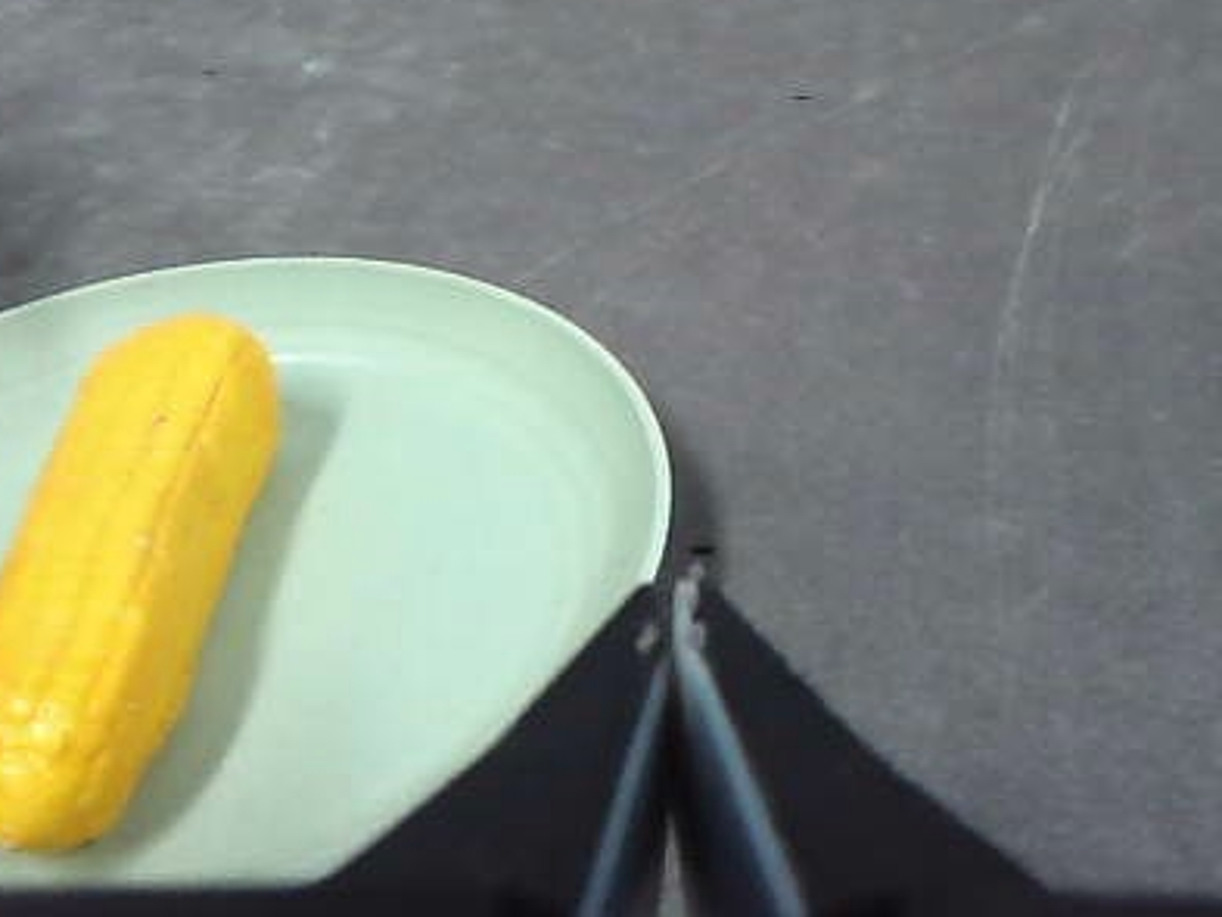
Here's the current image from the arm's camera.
Question: how wide would u say the corn seen at (85, 645) is
Roughly is fine.
Answer: 4 cm.

Question: Estimate the camera's range to the corn seen at (85, 645). Roughly is fine.
Answer: 24 cm.

Question: What depth does the camera see the plate seen at (458, 514) at? Roughly is fine.
Answer: 32 cm.

